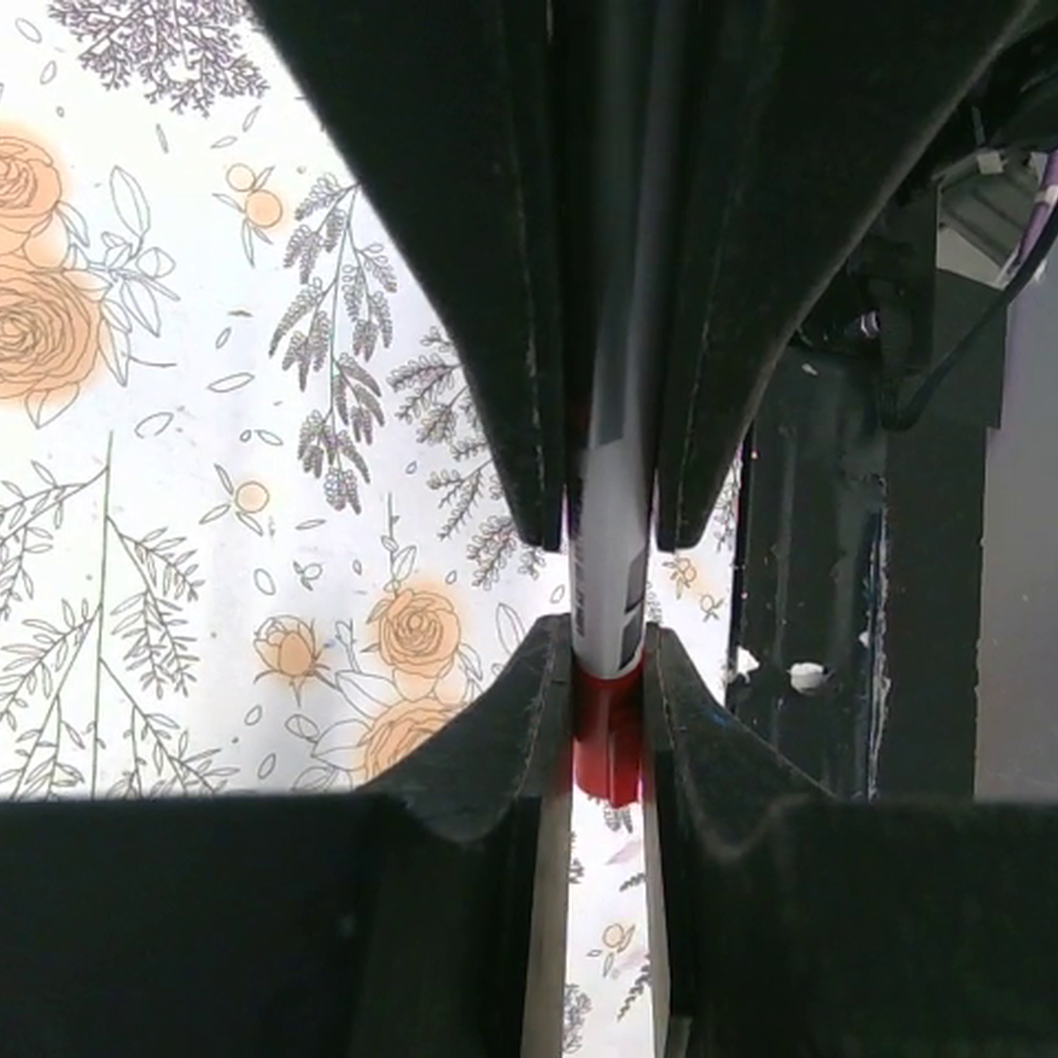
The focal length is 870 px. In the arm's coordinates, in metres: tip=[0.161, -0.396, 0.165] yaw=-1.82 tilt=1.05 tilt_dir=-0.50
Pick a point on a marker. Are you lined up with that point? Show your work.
Marker: pixel (611, 530)
Spot straight below the gripper: (437, 640)
Error right in the picture ≈ -0.021 m (as if seen from straight overhead; perspective puts the point's pixel right of the landing spot)
Error up in the picture ≈ 0.012 m
Picture right, in the arm's axes = (cos(yaw), sin(yaw)) = (cos(-1.82), sin(-1.82)) = (-0.247, -0.969)
Picture up, in the arm's axes = (-sin(yaw), cos(yaw)) = (0.969, -0.247)
Move = error right · picture right + error up · picture up = -0.021 · (-0.247, -0.969) + 0.012 · (0.969, -0.247) = (0.017, 0.017) m
New position = tip + move = (0.161, -0.396) + (0.017, 0.017) = (0.178, -0.379) m
Distance to move = √(0.017² + 0.017²) = 0.024 m
Lined up (within 0.02 m)? 0.024 ≥ 0.02, so no
